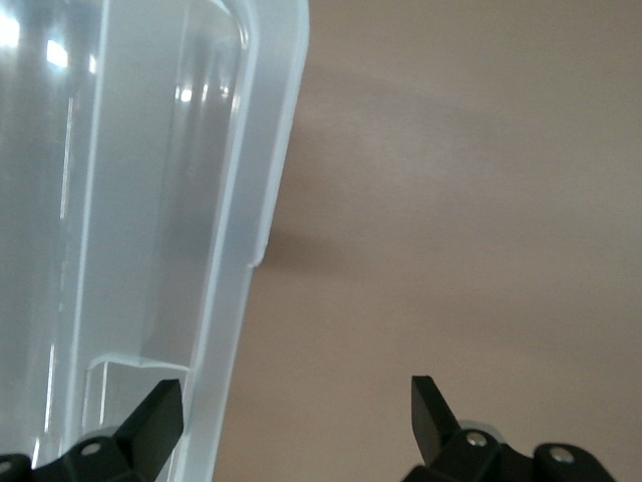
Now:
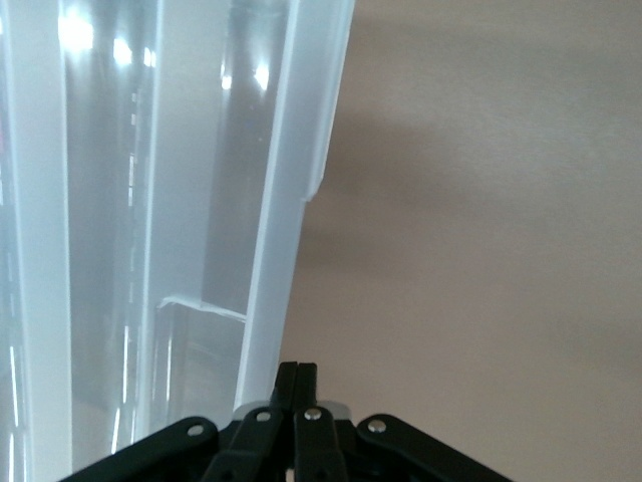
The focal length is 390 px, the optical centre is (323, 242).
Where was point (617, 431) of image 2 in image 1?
[495, 411]
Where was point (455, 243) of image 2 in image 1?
[370, 267]
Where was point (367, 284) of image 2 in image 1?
[291, 308]
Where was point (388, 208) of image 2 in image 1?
[310, 237]
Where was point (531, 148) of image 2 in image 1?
[429, 185]
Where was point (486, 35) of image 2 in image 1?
[393, 88]
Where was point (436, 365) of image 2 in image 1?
[355, 375]
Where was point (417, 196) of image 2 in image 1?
[336, 225]
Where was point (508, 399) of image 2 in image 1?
hidden
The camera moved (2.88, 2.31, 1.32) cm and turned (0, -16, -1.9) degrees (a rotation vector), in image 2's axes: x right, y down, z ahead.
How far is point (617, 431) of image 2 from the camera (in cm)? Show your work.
Match in image 1: (495, 411)
Lens distortion: small
With the camera's turn undone = (495, 411) rotated by (0, 16, 1.9) degrees = (640, 451)
Parallax in x = 640 - 617 = 23 px
Pixels from centre = 640 - 323 = 317 px
Depth = (focal length * move right - pixels from centre * move ahead) / parallax = (390 * 2.88 - 317 * 1.32) / 23 = (1123.2 - 418.44) / 23 = 704.76 / 23 = 30.6 cm
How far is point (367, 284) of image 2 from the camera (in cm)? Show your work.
Match in image 1: (291, 308)
Lens distortion: small
With the camera's turn undone = (291, 308) rotated by (0, 16, 1.9) degrees = (399, 310)
Parallax in x = 399 - 367 = 32 px
Pixels from centre = 399 - 323 = 76 px
Depth = (focal length * move right - pixels from centre * move ahead) / parallax = (390 * 2.88 - 76 * 1.32) / 32 = (1123.2 - 100.32) / 32 = 1022.88 / 32 = 32.0 cm
